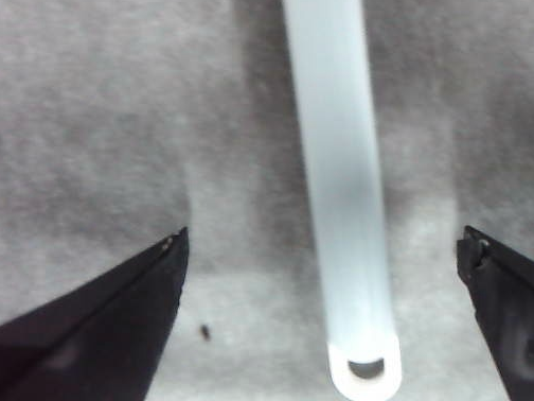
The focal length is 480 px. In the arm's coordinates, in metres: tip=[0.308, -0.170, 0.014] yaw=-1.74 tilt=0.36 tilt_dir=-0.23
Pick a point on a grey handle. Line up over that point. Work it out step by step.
Grey handle: pixel (338, 157)
Spot straight below the gripper: (324, 244)
Gap right in the image ≈ 0.004 m
Gap up in the image ≈ 0.024 m
Image right, in the arm's axes = (cos(yaw), sin(yaw)) = (cos(-1.74), sin(-1.74)) = (-0.168, -0.986)
Image up, in the arm's axes = (-sin(yaw), cos(yaw)) = (0.986, -0.168)
Move = gap right × image right + gap up × image up = 0.004 × (-0.168, -0.986) + 0.024 × (0.986, -0.168) = (0.023, -0.008) m
Goal = tip + move = (0.308, -0.170) + (0.023, -0.008) = (0.331, -0.178) m
Length of the move = √(0.023² + (-0.008)²) = 0.024 m
Already lined up (within 0.02 m)? 0.024 ≥ 0.02, so no
